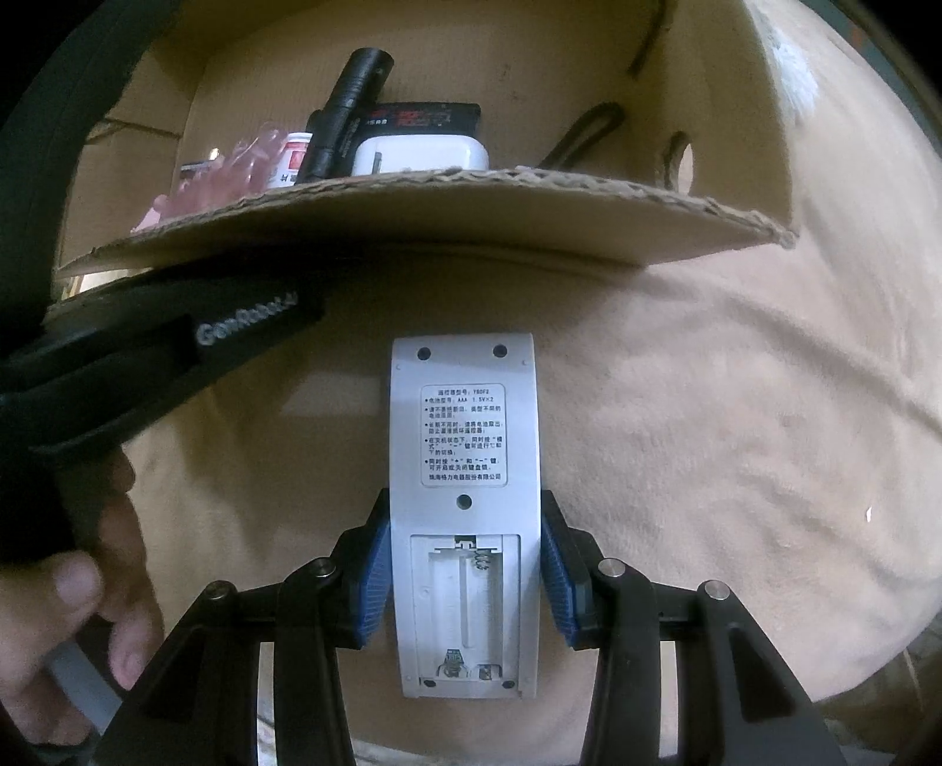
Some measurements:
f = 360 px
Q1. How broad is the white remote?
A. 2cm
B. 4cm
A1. B

